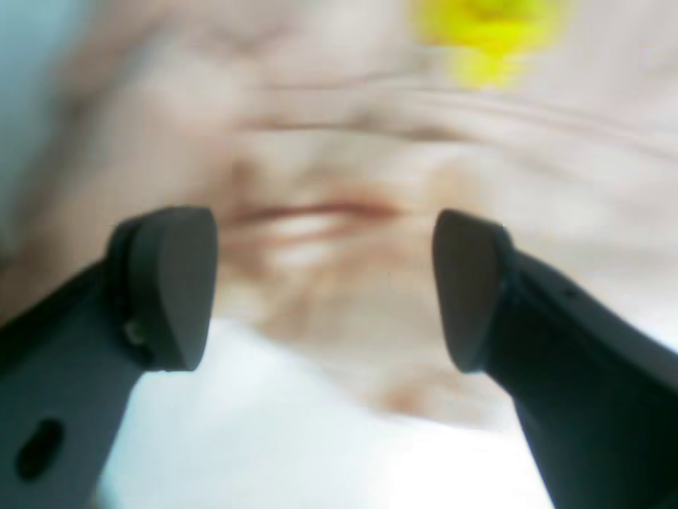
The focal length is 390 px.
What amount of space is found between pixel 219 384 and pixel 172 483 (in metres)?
0.063

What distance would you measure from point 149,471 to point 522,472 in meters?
0.211

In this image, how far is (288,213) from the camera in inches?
8.70

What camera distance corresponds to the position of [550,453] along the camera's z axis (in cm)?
7.1

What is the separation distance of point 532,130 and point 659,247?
9.5cm

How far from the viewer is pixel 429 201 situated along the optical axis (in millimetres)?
221

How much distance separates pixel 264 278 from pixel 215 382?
0.066 metres

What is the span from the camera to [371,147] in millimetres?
221

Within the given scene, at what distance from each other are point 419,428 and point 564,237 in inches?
5.26

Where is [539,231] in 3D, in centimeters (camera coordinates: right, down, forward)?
(11.2, -1.3, 22.0)

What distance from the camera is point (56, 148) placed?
21.8 cm

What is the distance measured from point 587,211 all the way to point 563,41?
0.096 metres

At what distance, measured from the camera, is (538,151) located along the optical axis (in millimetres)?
221

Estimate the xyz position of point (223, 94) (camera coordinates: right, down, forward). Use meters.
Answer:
(-0.066, -0.091, 0.218)

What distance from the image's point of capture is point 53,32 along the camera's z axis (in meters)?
0.218

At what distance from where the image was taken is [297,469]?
0.217 metres

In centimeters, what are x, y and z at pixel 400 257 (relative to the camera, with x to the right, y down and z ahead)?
(3.5, 0.2, 22.1)

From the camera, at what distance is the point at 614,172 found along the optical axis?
221mm
